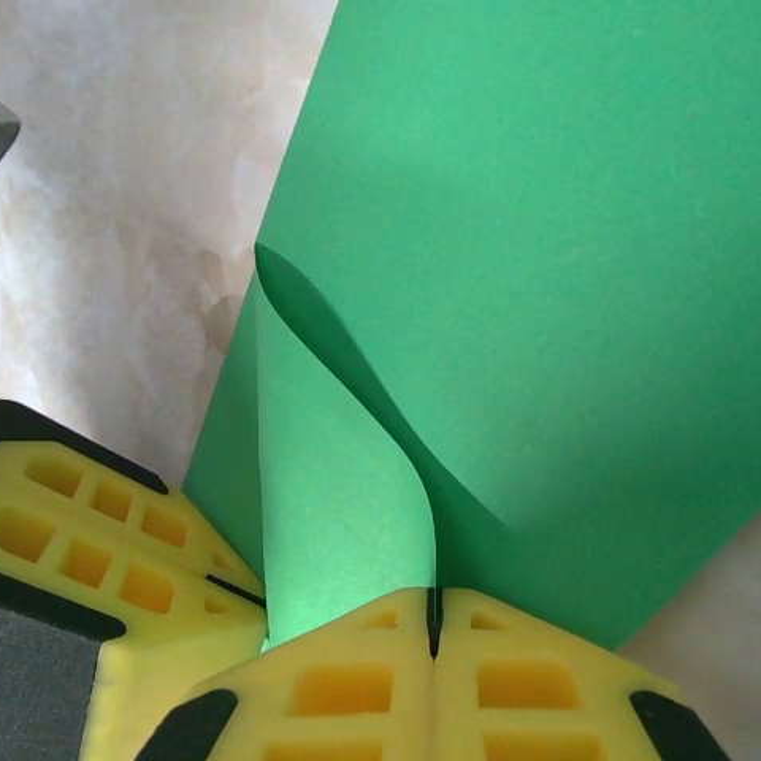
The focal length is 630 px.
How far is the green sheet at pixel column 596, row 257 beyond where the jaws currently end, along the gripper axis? approx. 11 millimetres
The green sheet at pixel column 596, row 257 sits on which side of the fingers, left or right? right
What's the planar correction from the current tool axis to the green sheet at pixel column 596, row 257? right: 21 millimetres and up: 53 millimetres
